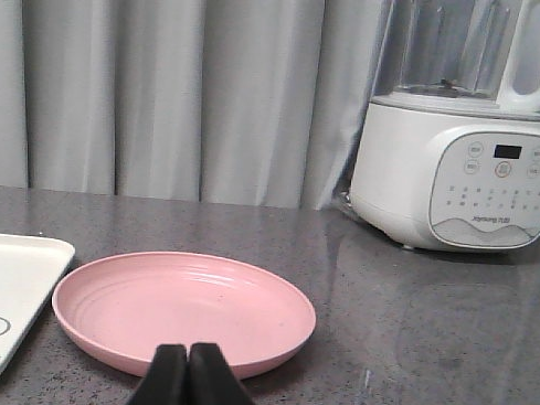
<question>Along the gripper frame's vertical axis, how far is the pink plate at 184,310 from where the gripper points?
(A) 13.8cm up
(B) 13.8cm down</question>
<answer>B</answer>
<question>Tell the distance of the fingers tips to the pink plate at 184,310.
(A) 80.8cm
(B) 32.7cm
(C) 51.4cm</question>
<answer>B</answer>
